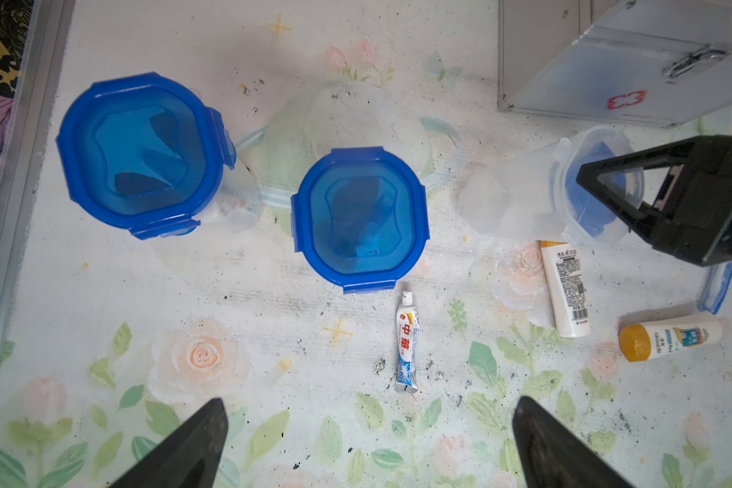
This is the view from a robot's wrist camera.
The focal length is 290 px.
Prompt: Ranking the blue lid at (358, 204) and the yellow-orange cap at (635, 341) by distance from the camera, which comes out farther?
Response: the yellow-orange cap

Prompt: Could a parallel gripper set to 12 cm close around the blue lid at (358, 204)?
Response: yes

